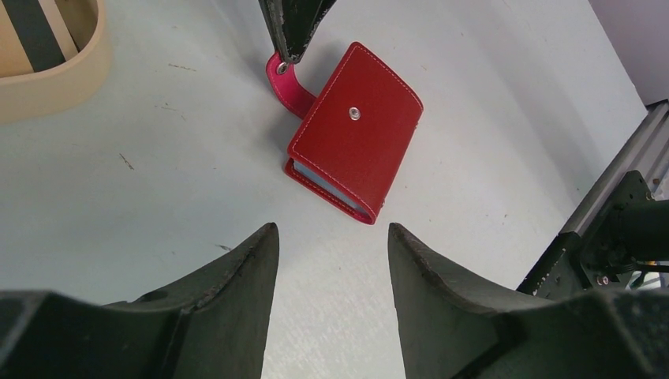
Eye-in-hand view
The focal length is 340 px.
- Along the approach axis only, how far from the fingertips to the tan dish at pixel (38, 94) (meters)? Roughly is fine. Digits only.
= 0.05
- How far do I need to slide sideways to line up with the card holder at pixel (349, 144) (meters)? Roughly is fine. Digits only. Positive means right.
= 0.01
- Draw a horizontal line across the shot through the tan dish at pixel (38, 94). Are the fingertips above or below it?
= below
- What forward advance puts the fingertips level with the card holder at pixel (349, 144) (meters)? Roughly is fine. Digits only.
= 0.08
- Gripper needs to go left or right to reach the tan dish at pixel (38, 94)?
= left
